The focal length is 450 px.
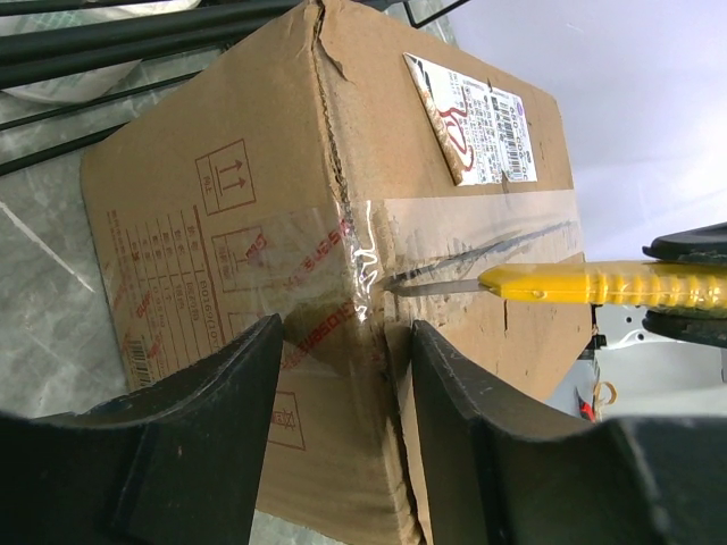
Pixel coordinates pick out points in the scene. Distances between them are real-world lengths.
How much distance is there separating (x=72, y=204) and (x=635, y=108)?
0.71 m

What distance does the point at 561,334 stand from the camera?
11.36 inches

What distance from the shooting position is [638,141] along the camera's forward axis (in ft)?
2.20

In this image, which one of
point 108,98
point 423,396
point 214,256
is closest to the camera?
point 423,396

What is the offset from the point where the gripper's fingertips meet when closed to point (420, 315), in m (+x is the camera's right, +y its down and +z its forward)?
(0.026, -0.004, 0.001)

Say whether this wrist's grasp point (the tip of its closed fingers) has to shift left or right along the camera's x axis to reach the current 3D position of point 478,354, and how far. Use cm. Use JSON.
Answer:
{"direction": "right", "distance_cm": 5.4}

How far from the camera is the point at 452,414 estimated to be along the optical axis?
0.254 ft

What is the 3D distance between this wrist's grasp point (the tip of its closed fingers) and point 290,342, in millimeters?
19

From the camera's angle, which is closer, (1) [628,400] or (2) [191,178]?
(2) [191,178]

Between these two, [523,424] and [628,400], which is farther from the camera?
[628,400]

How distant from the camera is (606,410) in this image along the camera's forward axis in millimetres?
1091

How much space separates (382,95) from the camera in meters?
0.15

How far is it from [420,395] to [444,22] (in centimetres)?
64.0

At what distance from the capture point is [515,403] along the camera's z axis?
0.08 metres

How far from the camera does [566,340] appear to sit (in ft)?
0.97

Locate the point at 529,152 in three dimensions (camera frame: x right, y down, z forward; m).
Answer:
(0.100, -0.073, 0.265)

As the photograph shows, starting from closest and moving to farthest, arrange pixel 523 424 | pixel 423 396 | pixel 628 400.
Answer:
pixel 523 424 < pixel 423 396 < pixel 628 400

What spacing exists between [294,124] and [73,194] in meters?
0.17

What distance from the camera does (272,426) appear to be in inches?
6.44

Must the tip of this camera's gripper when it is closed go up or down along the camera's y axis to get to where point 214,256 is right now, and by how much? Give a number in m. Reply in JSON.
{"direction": "up", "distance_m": 0.025}

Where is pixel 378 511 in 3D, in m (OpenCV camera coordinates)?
(0.005, 0.075, 0.141)

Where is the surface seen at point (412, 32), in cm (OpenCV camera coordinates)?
(2.0, -9.4, 17.0)

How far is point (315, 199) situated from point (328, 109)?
2.6cm

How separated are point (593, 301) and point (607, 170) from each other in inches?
28.28

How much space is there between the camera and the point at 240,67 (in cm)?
14.7

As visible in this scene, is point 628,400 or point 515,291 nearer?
point 515,291

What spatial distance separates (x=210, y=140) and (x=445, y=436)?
132 millimetres
